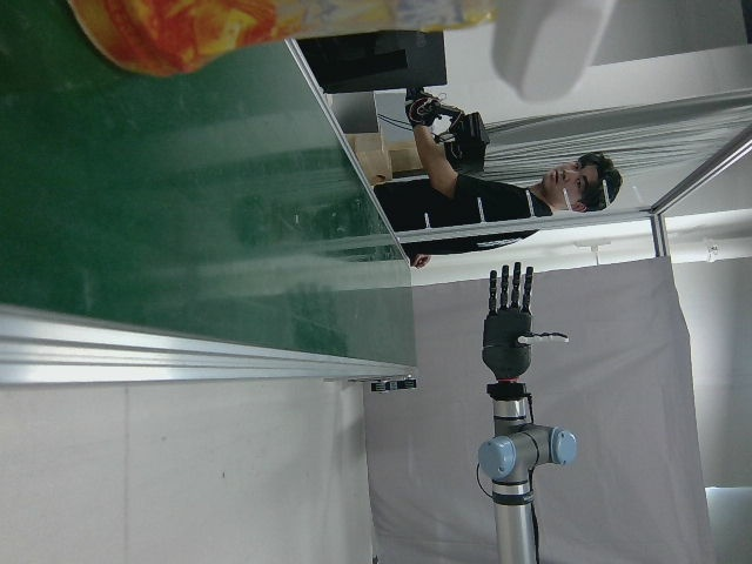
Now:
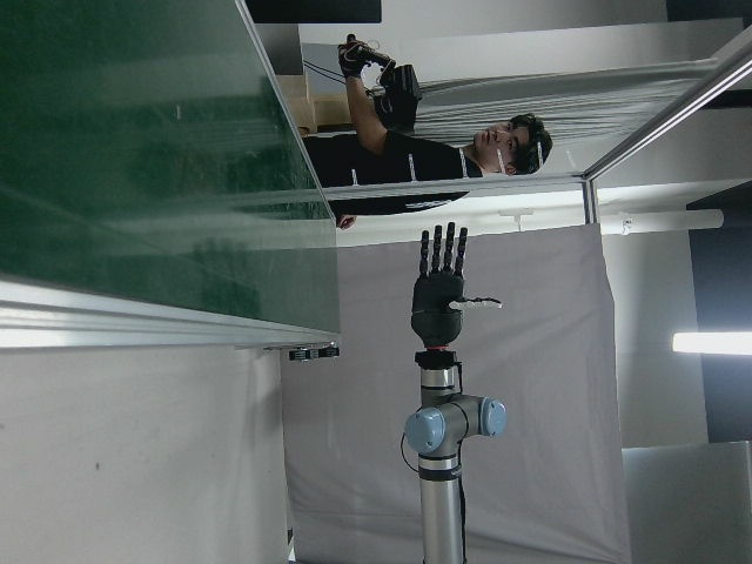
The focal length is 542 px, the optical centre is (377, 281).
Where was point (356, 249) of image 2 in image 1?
[430, 287]
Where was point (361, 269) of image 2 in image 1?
[435, 306]
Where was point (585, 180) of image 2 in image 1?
[653, 214]
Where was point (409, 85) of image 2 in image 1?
[477, 131]
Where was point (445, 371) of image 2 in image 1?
[516, 402]
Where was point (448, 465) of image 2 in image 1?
[520, 491]
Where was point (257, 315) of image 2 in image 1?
[347, 353]
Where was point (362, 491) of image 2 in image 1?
[442, 518]
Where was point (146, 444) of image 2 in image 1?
[256, 460]
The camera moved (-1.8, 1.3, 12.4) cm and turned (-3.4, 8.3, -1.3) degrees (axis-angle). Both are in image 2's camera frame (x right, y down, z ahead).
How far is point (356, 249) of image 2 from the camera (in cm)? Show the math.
Match in image 1: (430, 287)
Lens distortion: small
Corrected for the turn = (430, 287) rotated by (3.4, -8.3, 1.3) degrees = (352, 255)
Disparity in y = 255 - 249 = 6 px, too small to triangulate
Depth by eye: about 158.8 cm
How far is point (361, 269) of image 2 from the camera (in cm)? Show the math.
Match in image 1: (435, 306)
Lens distortion: small
Corrected for the turn = (435, 306) rotated by (3.4, -8.3, 1.3) degrees = (356, 274)
Disparity in x = 356 - 361 = -5 px, too small to triangulate
Depth by eye: about 157.9 cm
